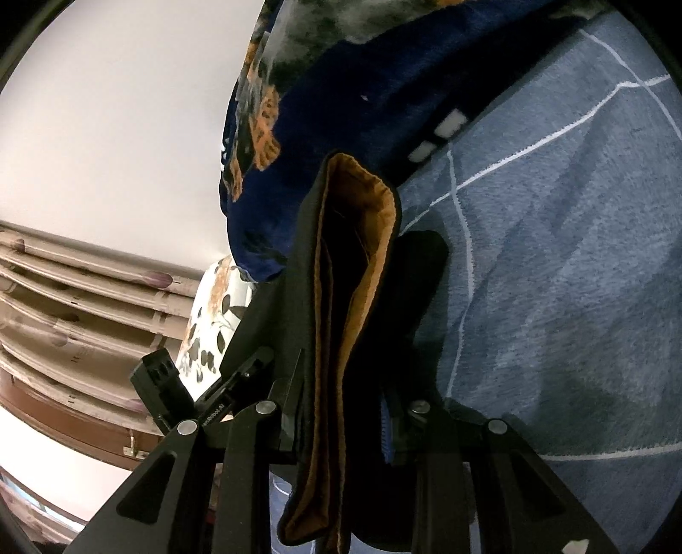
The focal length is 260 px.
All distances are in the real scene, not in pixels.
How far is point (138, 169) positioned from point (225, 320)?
42.4 centimetres

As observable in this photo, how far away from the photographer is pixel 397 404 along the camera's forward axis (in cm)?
8.0

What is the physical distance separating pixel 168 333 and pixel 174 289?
0.179 m

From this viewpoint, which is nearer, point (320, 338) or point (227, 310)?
point (320, 338)

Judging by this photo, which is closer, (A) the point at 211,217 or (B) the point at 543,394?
(B) the point at 543,394

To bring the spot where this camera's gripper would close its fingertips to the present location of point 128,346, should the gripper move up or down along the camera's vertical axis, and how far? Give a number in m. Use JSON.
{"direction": "down", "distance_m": 0.196}

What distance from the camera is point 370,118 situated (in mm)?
132

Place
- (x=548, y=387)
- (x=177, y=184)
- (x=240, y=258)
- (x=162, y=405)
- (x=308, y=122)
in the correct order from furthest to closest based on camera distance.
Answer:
1. (x=177, y=184)
2. (x=240, y=258)
3. (x=162, y=405)
4. (x=308, y=122)
5. (x=548, y=387)

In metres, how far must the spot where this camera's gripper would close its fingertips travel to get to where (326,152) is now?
0.135

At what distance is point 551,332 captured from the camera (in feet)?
0.225

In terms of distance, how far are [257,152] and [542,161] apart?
0.686 ft

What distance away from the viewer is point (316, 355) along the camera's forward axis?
0.287ft

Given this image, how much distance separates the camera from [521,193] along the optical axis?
8.6cm

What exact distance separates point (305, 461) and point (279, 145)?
193mm

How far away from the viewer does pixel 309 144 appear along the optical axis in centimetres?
16.1

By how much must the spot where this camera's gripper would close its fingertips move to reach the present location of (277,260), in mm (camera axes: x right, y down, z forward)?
(-83, -75, 209)

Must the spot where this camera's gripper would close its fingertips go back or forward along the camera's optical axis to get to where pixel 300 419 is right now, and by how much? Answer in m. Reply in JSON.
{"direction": "back", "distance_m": 0.054}

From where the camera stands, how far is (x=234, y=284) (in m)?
0.614

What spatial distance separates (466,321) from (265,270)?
0.321 meters

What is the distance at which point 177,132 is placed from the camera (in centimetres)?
33.4

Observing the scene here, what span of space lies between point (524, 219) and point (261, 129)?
19.6cm

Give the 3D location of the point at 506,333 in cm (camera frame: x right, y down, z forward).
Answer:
(6.5, 1.7, 8.6)

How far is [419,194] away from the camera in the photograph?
0.149 metres

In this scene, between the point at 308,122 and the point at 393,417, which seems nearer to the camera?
the point at 393,417

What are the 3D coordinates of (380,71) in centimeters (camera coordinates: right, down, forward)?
(2.2, -11.6, 10.3)

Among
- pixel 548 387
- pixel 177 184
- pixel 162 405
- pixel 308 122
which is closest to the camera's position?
pixel 548 387

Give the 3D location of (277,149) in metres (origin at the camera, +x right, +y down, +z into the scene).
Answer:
(-0.047, -0.105, 0.173)
